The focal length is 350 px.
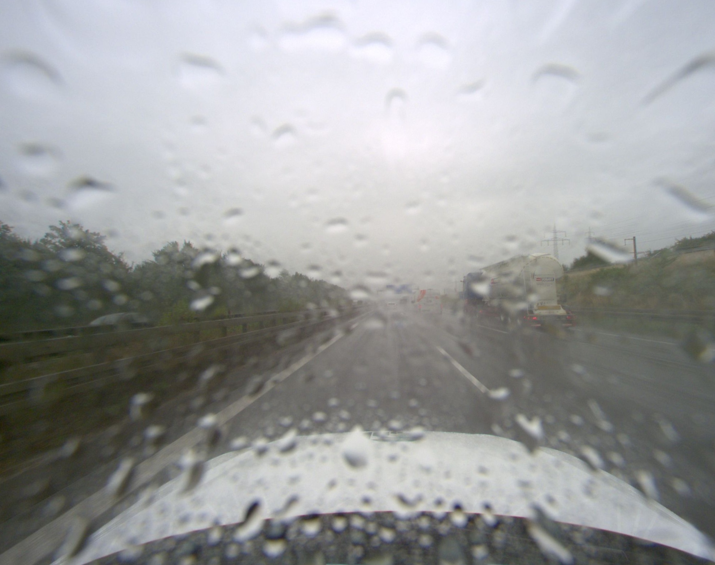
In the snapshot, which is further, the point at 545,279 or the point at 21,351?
the point at 545,279

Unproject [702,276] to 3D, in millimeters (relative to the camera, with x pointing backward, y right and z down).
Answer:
(-18969, 20341, -341)

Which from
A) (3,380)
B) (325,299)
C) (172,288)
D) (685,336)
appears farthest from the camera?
(172,288)

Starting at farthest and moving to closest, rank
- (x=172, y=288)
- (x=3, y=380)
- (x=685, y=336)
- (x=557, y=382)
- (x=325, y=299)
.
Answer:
1. (x=172, y=288)
2. (x=325, y=299)
3. (x=685, y=336)
4. (x=557, y=382)
5. (x=3, y=380)

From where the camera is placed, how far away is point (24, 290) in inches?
1193

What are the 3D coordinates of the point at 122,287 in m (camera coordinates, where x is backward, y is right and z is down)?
(-42.19, -26.44, 0.69)

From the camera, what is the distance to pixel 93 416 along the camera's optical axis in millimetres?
4845

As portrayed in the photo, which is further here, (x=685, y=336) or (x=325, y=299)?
(x=325, y=299)

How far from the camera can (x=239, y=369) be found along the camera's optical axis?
846cm

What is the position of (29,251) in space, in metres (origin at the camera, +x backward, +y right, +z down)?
(-30.81, -26.30, -2.36)

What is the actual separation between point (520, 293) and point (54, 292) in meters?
36.2

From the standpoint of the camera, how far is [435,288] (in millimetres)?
27429

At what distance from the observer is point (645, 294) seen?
21.3 meters

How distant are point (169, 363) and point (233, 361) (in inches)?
109

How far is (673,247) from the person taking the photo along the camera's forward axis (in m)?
20.9

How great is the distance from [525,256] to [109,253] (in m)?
38.7

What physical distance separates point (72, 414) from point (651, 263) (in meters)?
29.0

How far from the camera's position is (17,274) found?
94.1ft

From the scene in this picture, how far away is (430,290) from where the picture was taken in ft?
90.0

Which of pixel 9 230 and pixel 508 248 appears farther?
pixel 9 230

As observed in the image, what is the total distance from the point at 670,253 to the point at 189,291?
56.8 m

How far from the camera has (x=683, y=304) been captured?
57.5 feet

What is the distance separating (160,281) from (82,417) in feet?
153
